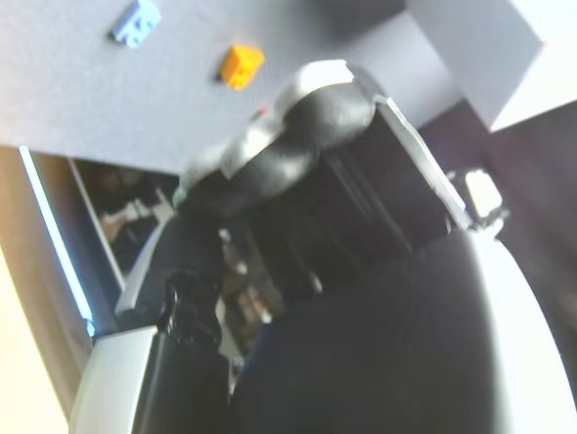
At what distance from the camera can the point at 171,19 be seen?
24.8 cm

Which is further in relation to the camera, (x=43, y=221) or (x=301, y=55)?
(x=43, y=221)

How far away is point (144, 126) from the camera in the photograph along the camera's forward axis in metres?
0.343

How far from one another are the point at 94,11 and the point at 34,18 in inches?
1.32

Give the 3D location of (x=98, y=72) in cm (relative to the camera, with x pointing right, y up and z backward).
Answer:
(-14.6, 11.1, -26.4)

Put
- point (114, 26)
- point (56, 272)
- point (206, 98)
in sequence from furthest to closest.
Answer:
point (56, 272) → point (206, 98) → point (114, 26)

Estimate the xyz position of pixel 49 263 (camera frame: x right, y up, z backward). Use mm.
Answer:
(-336, -65, -482)

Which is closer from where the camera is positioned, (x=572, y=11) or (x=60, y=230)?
(x=572, y=11)

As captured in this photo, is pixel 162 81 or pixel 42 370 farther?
pixel 42 370

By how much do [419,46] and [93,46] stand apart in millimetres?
378

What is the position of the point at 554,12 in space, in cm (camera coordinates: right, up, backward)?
(13.0, 10.1, -14.7)

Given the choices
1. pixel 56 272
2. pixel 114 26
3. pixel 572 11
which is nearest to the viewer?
pixel 572 11

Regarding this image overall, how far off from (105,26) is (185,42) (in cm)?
5.8

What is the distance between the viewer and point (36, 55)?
0.231 m

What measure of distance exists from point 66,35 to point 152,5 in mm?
60

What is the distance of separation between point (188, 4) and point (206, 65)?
0.202 feet

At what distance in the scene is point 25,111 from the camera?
0.874 feet

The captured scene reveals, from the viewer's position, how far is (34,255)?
0.475m

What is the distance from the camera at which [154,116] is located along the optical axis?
1.098ft

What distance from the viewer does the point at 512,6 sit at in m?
0.159

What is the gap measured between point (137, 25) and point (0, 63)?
9.0 centimetres

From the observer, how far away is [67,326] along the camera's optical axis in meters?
0.457

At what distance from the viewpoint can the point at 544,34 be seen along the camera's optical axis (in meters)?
0.150
